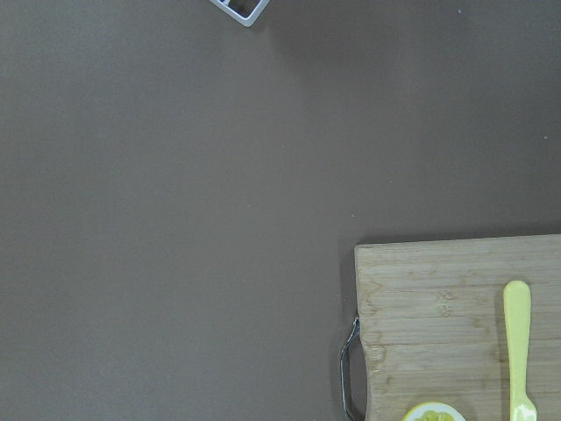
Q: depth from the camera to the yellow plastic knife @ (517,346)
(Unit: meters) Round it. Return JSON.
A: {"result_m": 0.33}
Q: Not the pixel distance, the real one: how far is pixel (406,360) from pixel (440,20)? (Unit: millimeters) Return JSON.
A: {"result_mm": 298}
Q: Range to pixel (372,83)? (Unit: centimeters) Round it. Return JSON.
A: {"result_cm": 36}
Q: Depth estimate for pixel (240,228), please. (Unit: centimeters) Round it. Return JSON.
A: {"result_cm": 37}
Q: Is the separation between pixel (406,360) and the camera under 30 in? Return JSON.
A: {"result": true}
